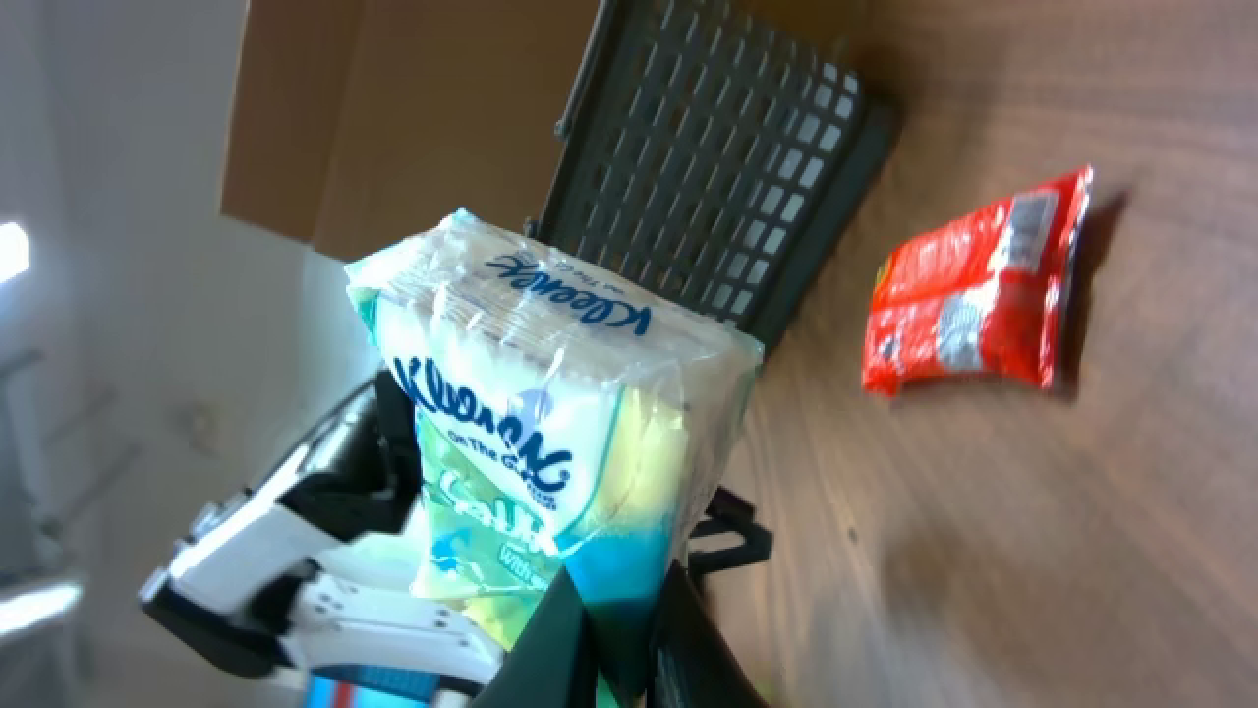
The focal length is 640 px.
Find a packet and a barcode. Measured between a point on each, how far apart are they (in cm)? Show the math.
Packet: pixel (972, 292), depth ≈ 33.5 cm
Barcode: pixel (1025, 236), depth ≈ 31.8 cm
Offset in the image plane ≈ 3.1 cm
Depth offset = 33.5 − 31.8 = 1.7 cm
Distance = √(offset in the image plane² + depth offset²) = √(3.1² + 1.7²) = 3.5 cm
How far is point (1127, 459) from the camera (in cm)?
25.7
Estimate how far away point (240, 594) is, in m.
0.458
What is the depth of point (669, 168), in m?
0.576
